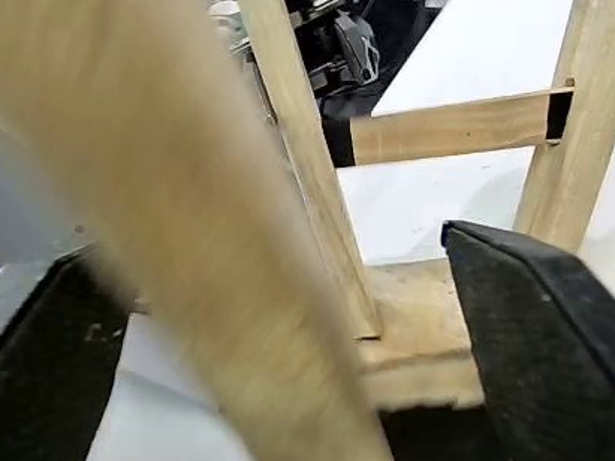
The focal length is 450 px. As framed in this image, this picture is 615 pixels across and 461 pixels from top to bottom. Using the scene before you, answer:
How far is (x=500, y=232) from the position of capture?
88 millimetres

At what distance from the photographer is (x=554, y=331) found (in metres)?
0.064

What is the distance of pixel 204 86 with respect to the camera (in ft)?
0.212

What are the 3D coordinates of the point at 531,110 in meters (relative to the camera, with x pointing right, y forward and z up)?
(0.090, 0.183, 0.049)

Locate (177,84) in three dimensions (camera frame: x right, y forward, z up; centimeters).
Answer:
(-1.8, 6.2, 2.0)

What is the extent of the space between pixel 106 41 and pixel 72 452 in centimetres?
6.1

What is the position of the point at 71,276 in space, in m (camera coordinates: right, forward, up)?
(-0.037, 0.071, -0.007)

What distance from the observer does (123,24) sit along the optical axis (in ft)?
0.183

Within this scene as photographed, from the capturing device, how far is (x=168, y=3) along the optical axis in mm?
59

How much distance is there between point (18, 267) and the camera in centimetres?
7.3

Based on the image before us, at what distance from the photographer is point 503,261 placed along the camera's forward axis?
0.254 ft

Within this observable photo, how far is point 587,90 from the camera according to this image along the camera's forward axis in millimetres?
173

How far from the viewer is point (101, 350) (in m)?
0.079
